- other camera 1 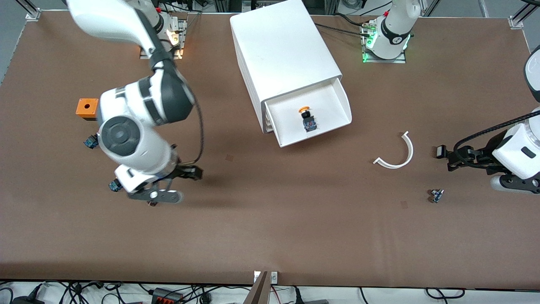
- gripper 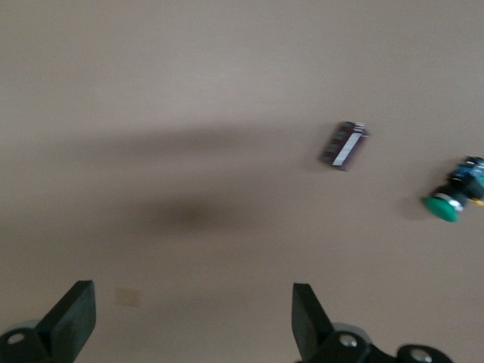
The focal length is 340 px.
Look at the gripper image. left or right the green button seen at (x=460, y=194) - Right.
